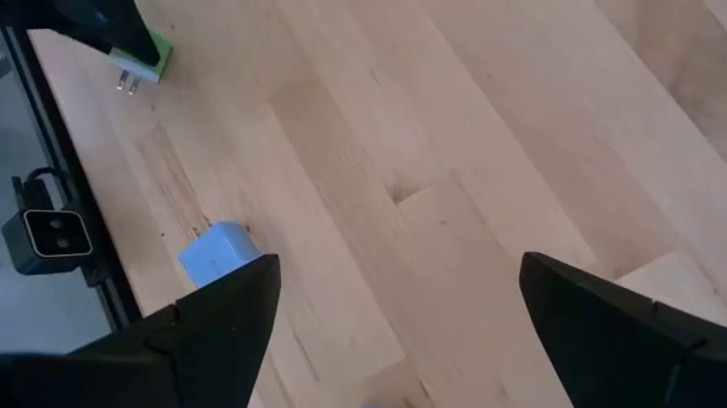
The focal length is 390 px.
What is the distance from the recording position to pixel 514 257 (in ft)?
0.85

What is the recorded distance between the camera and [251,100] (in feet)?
1.06

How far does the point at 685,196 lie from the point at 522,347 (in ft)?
0.46

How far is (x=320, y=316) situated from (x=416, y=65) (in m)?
0.20

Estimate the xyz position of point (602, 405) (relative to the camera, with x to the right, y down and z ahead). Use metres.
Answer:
(0.047, 0.040, 0.075)

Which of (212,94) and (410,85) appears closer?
(410,85)

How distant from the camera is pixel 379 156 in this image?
29.1cm

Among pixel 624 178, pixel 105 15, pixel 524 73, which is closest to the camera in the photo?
pixel 105 15

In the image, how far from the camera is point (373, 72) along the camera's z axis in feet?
0.98

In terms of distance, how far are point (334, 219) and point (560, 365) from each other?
219 mm

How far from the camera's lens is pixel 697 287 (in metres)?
0.23

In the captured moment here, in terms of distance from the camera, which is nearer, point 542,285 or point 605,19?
point 542,285

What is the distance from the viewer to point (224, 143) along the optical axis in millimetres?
326

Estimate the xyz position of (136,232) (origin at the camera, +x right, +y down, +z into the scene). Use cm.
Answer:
(-19.8, 2.5, 34.1)

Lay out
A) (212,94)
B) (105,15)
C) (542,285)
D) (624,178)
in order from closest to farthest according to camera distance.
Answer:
(542,285)
(105,15)
(624,178)
(212,94)

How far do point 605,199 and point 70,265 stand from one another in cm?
40.7

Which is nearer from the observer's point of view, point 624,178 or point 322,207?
point 624,178

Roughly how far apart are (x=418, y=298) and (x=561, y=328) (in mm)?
191

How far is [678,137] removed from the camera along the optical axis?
0.794 ft

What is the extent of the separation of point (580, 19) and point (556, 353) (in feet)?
0.85

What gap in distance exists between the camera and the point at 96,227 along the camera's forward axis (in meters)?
0.35

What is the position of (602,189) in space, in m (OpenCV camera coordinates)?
(0.156, -0.010, 0.250)

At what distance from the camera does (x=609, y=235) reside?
24.7cm
